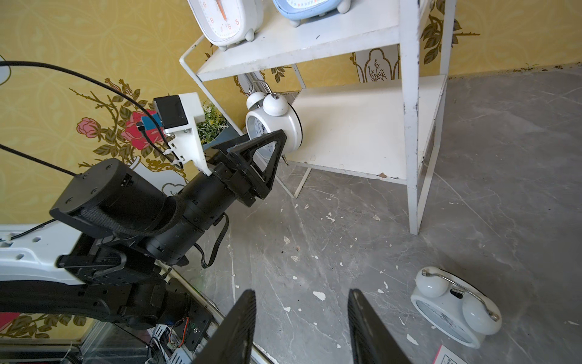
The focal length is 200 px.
Q: In the camera image, does the round white twin-bell alarm clock near (457, 308) fail to be on the gripper's right?
A: no
Q: To spot the round white twin-bell alarm clock near (457, 308) near the end of an edge-to-edge sweep of the photo, should the sweep begin at the left or right edge?
A: left
